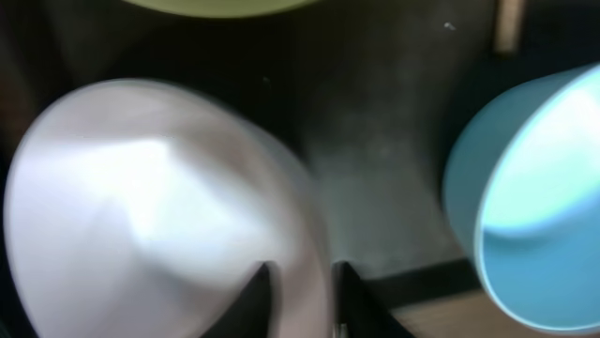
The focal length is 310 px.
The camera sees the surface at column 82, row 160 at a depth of 0.11 metres.
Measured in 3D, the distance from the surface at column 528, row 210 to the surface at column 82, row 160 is 0.21 metres.
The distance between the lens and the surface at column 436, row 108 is 0.14 metres.
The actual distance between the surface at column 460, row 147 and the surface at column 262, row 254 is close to 0.10 metres.
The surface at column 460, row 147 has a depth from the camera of 0.14 metres.
